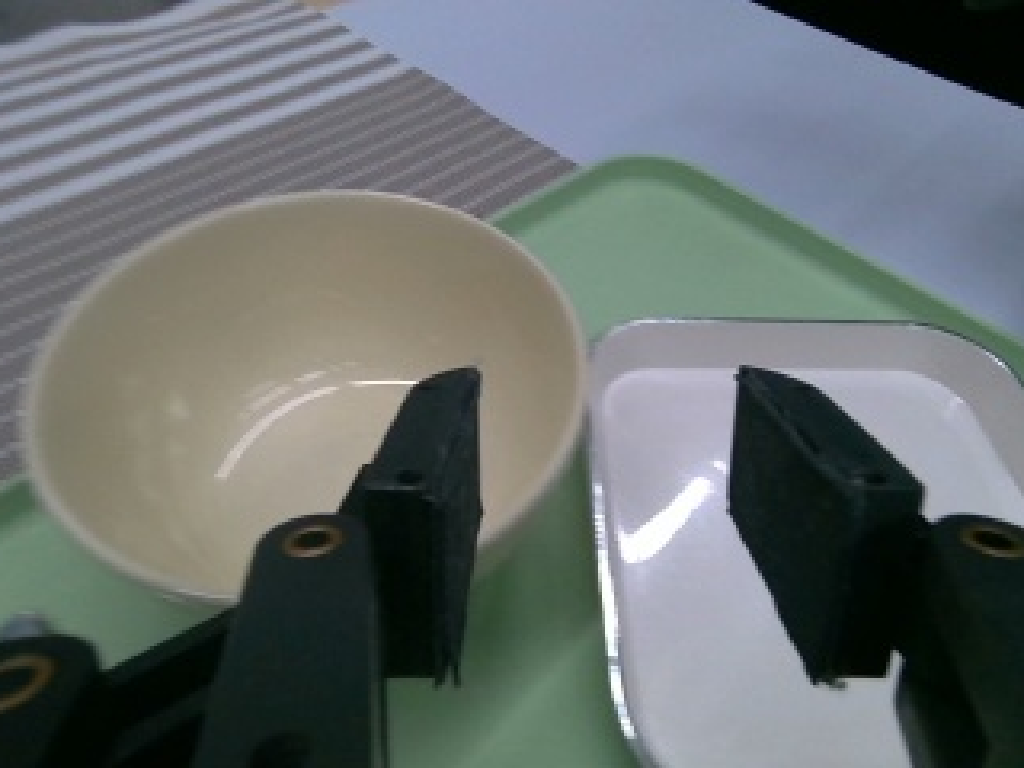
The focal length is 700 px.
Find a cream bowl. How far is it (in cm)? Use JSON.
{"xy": [235, 356], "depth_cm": 19.7}
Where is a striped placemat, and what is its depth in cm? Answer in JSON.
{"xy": [78, 136], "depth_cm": 31.6}
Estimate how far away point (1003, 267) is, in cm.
30.8
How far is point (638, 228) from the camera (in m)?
0.301
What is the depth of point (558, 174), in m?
0.328
